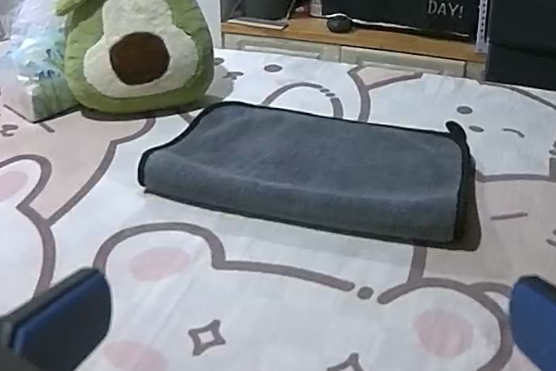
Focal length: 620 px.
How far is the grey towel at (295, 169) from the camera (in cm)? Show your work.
Actual size ≈ 30.4 cm
Opposite edges: (143, 155), (469, 186)
Size in pixels = √((469 − 143)² + (186 − 155)²) = 327 px
Distance from the camera = focal length × actual size ÷ size in pixels = 620 × 30.4 ÷ 327 = 57.6 cm
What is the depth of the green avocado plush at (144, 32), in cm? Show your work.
Actual size ≈ 17.0 cm
Opposite edges: (66, 44), (206, 24)
Size in pixels = √((206 − 66)² + (44 − 24)²) = 141 px
Distance from the camera = focal length × actual size ÷ size in pixels = 620 × 17.0 ÷ 141 = 74.8 cm
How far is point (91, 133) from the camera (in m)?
0.672
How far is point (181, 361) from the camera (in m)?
0.396
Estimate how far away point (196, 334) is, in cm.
42.0
